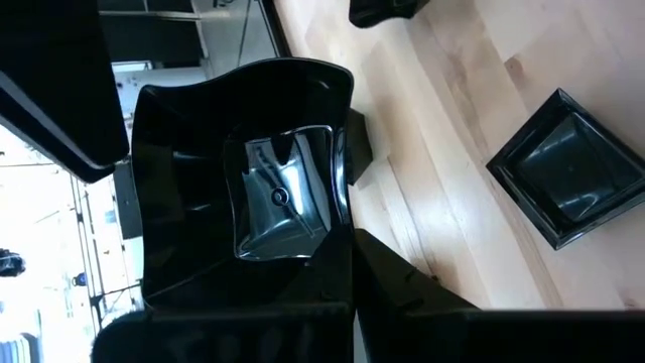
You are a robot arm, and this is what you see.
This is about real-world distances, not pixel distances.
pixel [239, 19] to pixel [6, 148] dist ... 327 centimetres
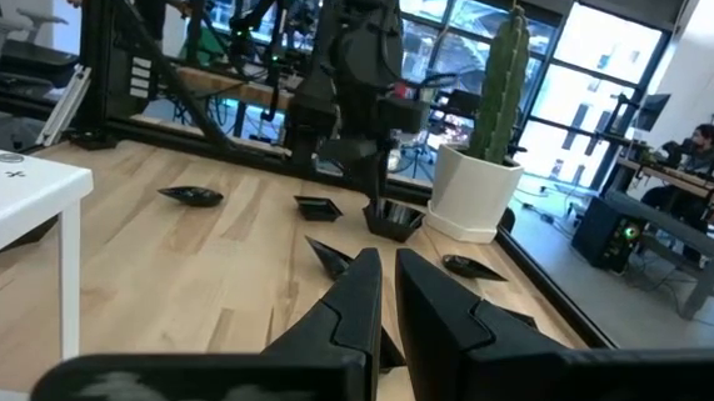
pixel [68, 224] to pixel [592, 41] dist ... 507 centimetres
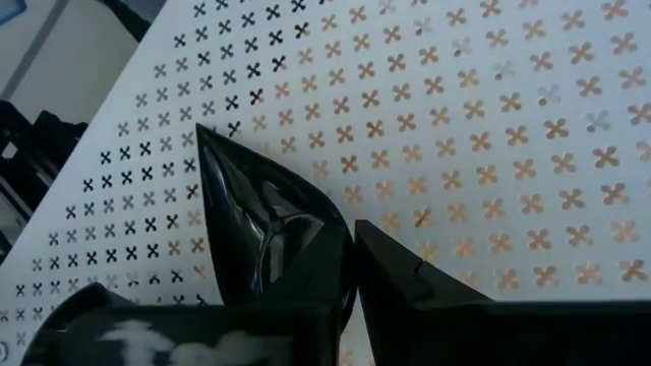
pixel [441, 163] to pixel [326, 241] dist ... 5 centimetres
